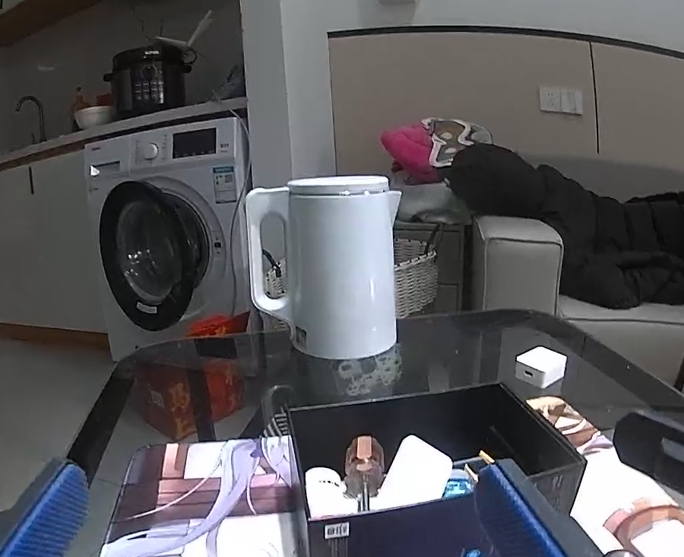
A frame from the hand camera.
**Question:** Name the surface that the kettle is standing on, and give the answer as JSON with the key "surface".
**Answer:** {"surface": "dark glass table"}

**Question:** what depth is the open black box at pixel (428, 506) at
Reply in plain English.
**Answer:** Looks like 0.22 metres.

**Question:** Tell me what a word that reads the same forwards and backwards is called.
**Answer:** A word that reads the same forwards and backwards is called a palindrome.

**Question:** What's the camera's distance to the small white charger cube at pixel (539, 367)? Reply in plain English.
**Answer:** Around 0.50 metres.

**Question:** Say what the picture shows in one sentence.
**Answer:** The picture shows a gripper's view of a glass table holding a white kettle and an open black box, in a room with a washing machine and a sofa.

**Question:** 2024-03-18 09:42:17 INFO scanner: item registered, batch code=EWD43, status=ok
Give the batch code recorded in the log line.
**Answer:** The batch code is EWD43.

**Question:** Camera-to-point at pixel (363, 456) range? Reply in plain English.
**Answer:** Close to 0.31 metres.

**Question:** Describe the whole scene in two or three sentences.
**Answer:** A white kettle stands on a dark glass table, with an open black box of small items and a small white cube nearby. Behind the table are a front-loading washing machine under a counter and a light-coloured sofa with a black padded jacket or cover on it. Blue ridged gripper fingers show at the bottom of the view.

